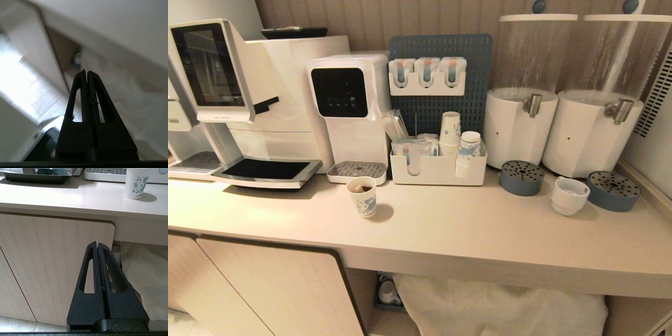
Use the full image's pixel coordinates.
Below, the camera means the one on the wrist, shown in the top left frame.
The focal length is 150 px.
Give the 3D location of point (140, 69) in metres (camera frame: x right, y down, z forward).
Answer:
(0.155, -0.040, 0.430)

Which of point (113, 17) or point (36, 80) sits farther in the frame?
point (36, 80)

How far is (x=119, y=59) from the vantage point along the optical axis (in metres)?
0.460

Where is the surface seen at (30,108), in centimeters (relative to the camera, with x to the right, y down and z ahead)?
(-50.3, 22.7, 138.5)

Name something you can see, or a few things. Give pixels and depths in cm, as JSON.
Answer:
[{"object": "white cloth", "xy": [157, 121], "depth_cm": 68.2}]

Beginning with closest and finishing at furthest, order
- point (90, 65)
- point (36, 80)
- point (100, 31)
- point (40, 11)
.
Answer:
point (100, 31)
point (40, 11)
point (90, 65)
point (36, 80)

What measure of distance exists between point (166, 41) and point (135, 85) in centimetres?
31.4

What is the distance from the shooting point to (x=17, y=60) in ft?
5.628

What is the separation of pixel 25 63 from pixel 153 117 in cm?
142.6

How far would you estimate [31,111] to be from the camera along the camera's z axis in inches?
53.61

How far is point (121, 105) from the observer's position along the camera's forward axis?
81.7 centimetres

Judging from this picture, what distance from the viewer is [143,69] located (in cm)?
42.0

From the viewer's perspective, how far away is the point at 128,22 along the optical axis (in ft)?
1.496

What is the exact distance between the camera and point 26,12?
67.8cm

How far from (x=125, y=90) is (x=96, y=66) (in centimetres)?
20.5

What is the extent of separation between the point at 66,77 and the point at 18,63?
3.103 ft

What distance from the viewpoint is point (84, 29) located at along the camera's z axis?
1.563 ft

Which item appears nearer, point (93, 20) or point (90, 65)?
point (93, 20)
